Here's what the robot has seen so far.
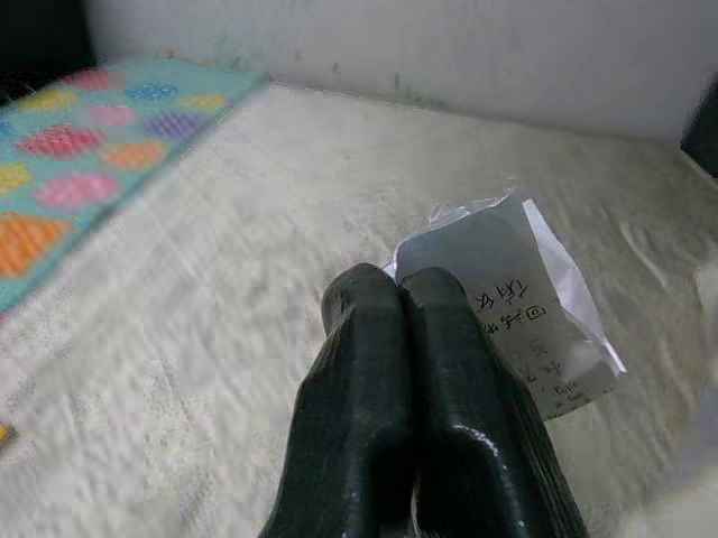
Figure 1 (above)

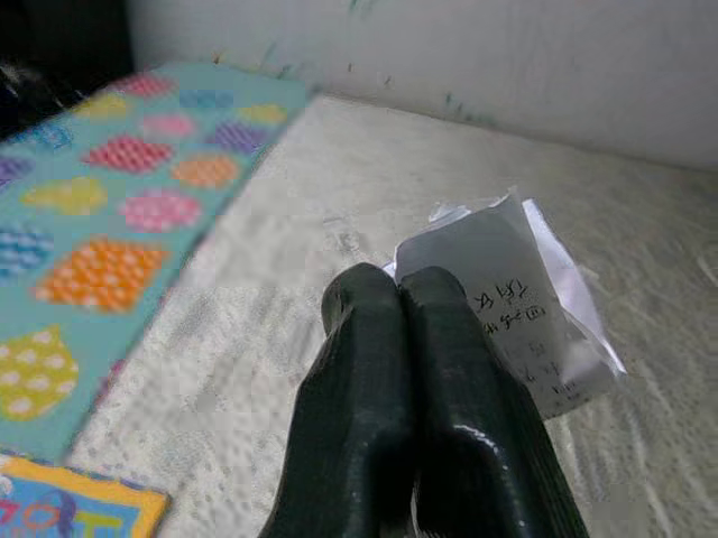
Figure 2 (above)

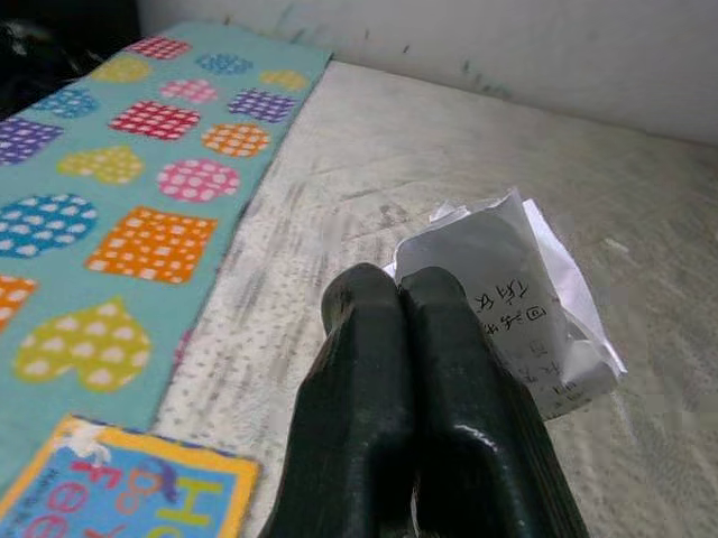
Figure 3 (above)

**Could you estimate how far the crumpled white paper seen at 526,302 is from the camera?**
roughly 0.111 metres

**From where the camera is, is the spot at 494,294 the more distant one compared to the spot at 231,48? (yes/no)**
no

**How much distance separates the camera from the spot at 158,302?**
roughly 0.534 metres

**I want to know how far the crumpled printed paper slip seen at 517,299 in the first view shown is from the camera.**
roughly 0.109 metres

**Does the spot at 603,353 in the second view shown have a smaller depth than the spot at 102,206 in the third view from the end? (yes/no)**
yes

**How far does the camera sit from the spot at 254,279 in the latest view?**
roughly 0.593 metres

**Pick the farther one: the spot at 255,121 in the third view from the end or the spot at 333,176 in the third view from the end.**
the spot at 255,121 in the third view from the end

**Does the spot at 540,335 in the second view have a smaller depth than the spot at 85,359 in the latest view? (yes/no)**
yes

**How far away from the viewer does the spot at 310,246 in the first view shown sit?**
roughly 0.735 metres

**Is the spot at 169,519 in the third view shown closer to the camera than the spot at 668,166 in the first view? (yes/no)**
yes

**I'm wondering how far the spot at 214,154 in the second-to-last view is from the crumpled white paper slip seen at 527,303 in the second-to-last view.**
roughly 0.898 metres

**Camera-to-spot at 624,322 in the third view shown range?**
roughly 0.666 metres

